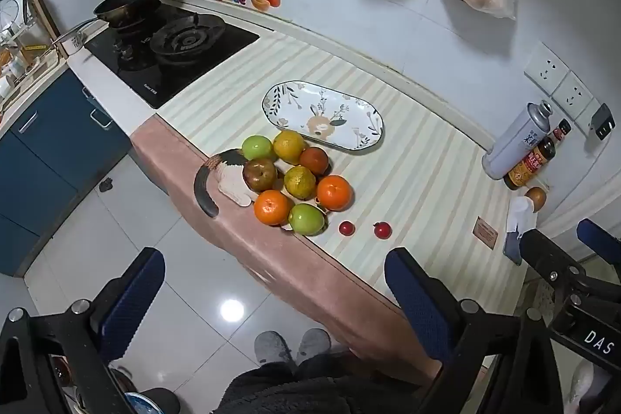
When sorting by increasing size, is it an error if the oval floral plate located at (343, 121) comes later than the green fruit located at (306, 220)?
no

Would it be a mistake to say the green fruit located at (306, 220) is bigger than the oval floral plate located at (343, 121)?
yes

